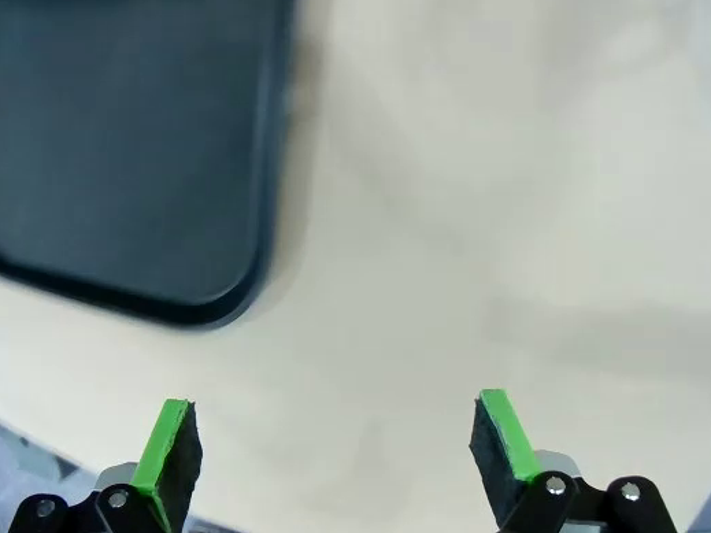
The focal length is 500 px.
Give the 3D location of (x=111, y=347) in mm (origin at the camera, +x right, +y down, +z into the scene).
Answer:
(-164, 54, 304)

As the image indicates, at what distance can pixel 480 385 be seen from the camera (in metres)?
0.255

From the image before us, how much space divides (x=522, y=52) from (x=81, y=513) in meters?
0.232

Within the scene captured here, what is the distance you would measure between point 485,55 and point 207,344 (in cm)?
21.9

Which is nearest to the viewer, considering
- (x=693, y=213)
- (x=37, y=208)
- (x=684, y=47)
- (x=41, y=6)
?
(x=684, y=47)

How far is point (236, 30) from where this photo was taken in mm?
221

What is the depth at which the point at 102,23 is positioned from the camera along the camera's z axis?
9.20 inches

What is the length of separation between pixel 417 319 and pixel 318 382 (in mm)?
69

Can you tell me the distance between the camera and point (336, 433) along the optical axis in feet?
0.931

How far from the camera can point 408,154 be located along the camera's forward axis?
227mm

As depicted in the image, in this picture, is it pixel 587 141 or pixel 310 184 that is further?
pixel 310 184

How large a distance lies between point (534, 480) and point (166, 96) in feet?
0.791

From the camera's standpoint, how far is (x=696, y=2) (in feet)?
0.564

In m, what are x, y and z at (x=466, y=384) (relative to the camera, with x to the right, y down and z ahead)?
(0.060, 0.063, 0.257)

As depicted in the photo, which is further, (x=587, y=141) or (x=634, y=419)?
(x=634, y=419)

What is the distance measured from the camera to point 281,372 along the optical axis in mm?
278

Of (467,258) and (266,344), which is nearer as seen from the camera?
(467,258)

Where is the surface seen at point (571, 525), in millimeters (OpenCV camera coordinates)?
(46, 54, 88)

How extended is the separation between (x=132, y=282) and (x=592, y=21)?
0.937 feet

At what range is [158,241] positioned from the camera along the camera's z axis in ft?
0.869

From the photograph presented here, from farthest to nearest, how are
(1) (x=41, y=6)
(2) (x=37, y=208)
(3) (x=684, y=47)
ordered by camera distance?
1. (2) (x=37, y=208)
2. (1) (x=41, y=6)
3. (3) (x=684, y=47)

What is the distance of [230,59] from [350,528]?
299mm

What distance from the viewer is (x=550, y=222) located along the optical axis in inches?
8.75
